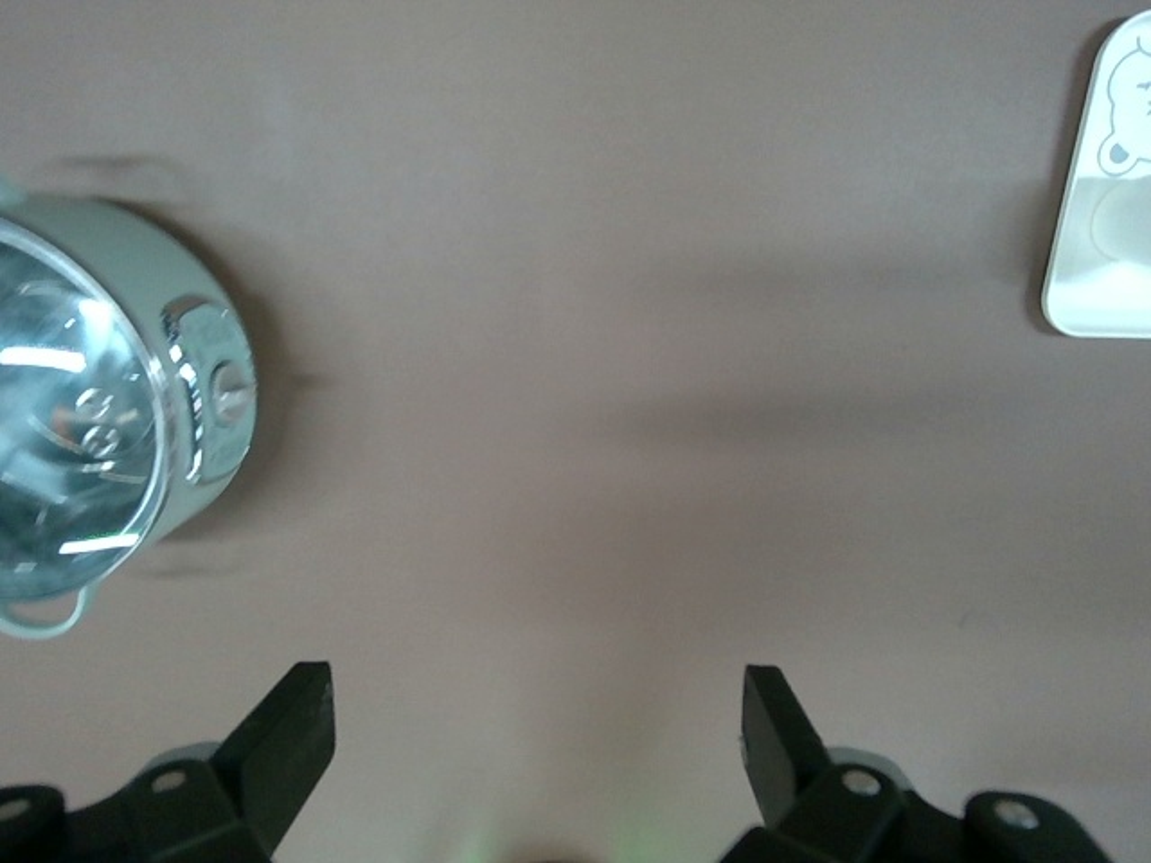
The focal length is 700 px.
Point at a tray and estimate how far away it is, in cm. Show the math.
Location: (1097, 234)
Endpoints: (1096, 56), (1096, 338)
Span in the image = 338 − 56 = 282 px
Physical span ≈ 19.9 cm
Distance from the camera = focal length × physical span / span in the image = 700 × 19.9 / 282 = 49.4 cm
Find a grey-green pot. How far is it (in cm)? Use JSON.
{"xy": [108, 423], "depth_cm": 49.1}
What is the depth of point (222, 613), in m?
0.592
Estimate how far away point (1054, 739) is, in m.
0.658
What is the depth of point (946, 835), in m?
0.099
